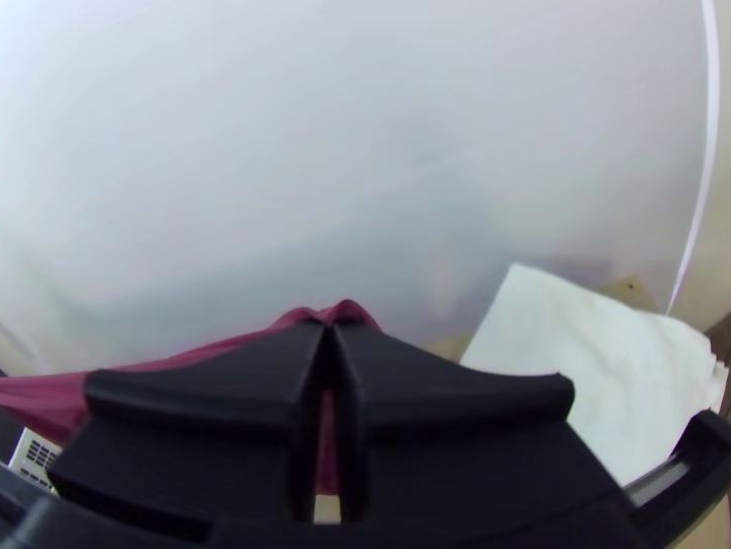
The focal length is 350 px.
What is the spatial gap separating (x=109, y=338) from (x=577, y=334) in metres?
0.896

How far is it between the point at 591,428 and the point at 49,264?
892 millimetres

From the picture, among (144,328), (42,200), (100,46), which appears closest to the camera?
(100,46)

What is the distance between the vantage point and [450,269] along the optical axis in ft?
1.726

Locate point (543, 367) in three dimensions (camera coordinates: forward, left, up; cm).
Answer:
(29.9, -17.3, -9.3)

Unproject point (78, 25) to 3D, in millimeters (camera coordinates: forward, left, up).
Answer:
(228, 344, 292)

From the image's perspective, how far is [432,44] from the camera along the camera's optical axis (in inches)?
12.08

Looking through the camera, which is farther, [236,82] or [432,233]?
[432,233]

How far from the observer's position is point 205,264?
0.507 m

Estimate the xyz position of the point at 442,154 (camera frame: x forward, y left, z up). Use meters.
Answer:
(0.398, -0.095, 0.143)

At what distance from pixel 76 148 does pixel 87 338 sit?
1.800ft

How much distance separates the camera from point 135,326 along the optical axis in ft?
2.042

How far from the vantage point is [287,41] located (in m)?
0.296

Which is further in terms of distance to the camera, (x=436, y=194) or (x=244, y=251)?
(x=244, y=251)

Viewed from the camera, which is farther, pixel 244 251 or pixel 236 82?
pixel 244 251

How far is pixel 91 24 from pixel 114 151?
0.183m

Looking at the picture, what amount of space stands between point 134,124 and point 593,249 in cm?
72.4

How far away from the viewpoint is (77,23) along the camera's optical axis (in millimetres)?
225

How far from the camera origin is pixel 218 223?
0.454 metres

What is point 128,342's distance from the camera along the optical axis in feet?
2.171

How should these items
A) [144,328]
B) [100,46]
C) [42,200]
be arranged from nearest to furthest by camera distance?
[100,46] → [42,200] → [144,328]

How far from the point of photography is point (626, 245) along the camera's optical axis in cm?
50.8

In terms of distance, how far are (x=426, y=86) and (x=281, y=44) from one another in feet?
0.542
